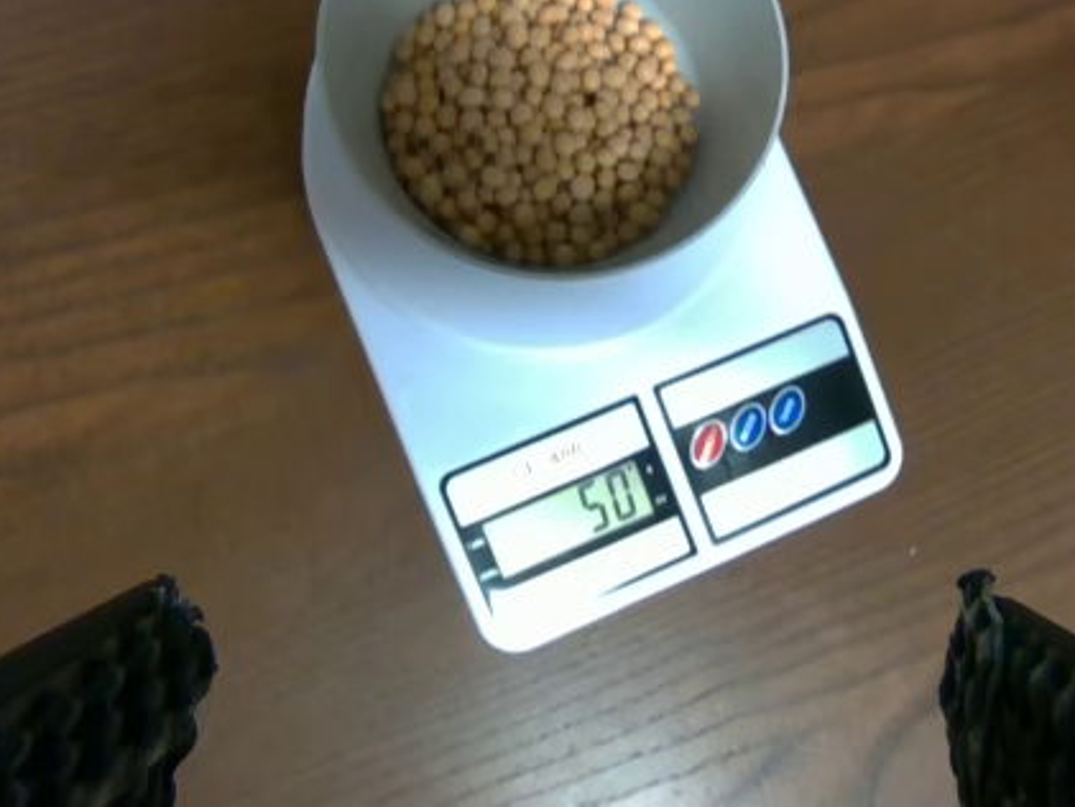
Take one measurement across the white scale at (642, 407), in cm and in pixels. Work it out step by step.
True size ≈ 15.0 cm
Edges: (379, 379), (809, 209)
Size in pixels = sqrt((809 - 379)^2 + (379 - 209)^2) = 462 px
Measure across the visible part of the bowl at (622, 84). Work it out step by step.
True size ≈ 11.7 cm
Edges: (320, 84), (785, 84)
Size in pixels = 785 - 320 = 465 px
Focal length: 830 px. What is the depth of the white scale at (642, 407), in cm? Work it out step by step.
Distance from the camera = focal length * true size / size in pixels = 830 * 15.0 / 462 = 26.9 cm
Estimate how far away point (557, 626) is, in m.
0.260
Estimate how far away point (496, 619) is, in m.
0.258
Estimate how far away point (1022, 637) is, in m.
0.086
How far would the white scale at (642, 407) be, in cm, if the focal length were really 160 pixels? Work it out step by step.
Distance from the camera = focal length * true size / size in pixels = 160 * 15.0 / 462 = 5.2 cm
